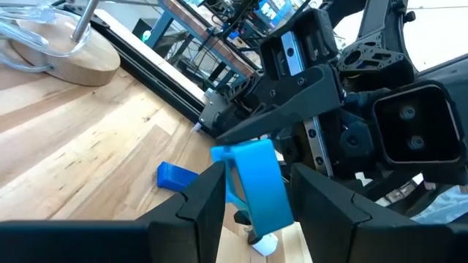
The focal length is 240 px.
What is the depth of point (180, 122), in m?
0.476
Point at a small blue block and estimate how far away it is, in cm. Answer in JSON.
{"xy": [176, 177], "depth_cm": 33.1}
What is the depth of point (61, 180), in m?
0.239
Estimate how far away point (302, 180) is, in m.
0.088
